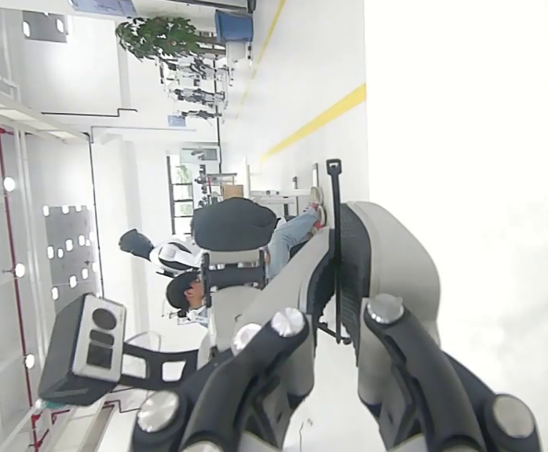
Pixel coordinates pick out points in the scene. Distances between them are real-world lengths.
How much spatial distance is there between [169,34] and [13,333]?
208.37 inches

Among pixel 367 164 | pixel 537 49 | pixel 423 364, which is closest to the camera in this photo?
pixel 423 364

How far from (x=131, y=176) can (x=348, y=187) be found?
562.1cm

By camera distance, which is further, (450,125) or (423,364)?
(450,125)

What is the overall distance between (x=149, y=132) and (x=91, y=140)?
99.6 centimetres

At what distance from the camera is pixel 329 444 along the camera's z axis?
3.01 metres

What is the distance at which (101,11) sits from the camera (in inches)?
197.77

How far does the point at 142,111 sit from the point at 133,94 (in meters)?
0.31

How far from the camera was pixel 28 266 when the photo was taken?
6789 millimetres

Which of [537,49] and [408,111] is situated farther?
[408,111]

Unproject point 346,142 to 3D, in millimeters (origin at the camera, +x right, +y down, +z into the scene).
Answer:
(497, -552, 2265)

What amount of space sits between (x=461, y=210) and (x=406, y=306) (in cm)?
27.3

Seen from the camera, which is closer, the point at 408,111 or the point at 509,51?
the point at 509,51

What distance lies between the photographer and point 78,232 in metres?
7.07

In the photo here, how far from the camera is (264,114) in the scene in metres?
4.78

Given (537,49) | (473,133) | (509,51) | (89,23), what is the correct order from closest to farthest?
(537,49), (509,51), (473,133), (89,23)

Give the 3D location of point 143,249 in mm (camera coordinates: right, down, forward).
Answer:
(-1034, 191, 3127)

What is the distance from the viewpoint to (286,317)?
3.57 inches

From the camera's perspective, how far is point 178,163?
6.88m

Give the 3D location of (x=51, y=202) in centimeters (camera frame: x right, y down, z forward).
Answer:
(-381.9, -41.3, 702.6)

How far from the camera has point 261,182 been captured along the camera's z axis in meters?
5.11

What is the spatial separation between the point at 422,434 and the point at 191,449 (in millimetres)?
43

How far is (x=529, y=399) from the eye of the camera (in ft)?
0.82
